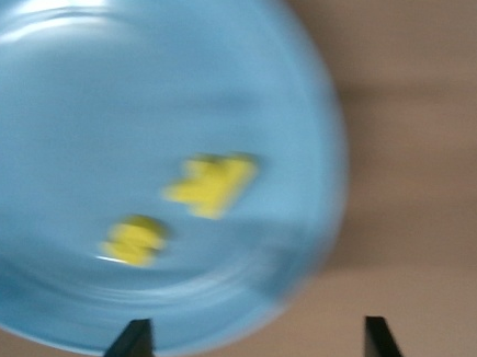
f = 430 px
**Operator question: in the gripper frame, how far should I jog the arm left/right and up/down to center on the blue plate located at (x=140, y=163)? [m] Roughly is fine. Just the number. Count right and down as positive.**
[-0.05, -0.06]

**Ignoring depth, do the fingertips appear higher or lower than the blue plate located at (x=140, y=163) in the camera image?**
lower

